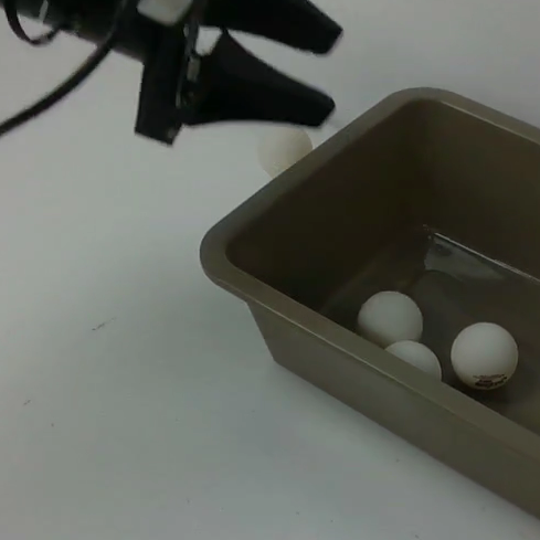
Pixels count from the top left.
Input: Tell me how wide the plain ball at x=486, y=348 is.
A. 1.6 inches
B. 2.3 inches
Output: A
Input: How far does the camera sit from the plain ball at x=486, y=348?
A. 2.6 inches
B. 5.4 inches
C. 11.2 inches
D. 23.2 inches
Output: D
